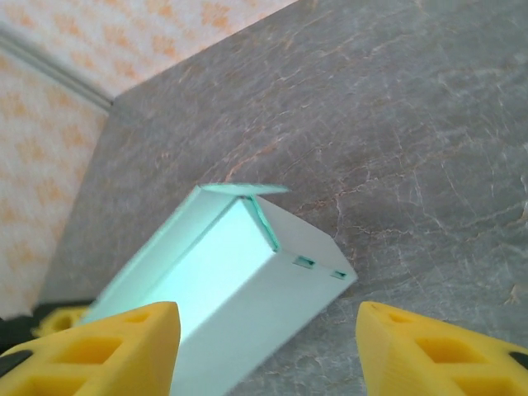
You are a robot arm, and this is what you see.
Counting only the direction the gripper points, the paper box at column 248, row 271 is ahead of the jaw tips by 6 cm.
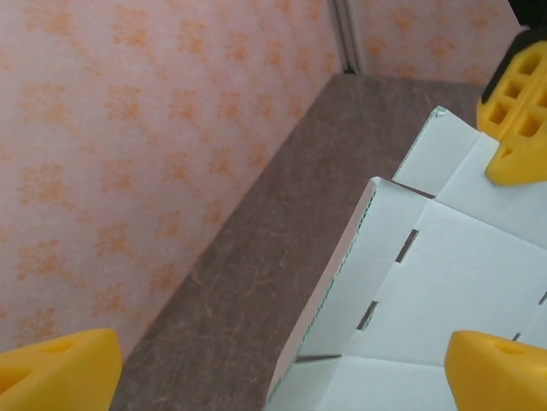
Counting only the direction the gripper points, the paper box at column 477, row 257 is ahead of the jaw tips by 11 cm.
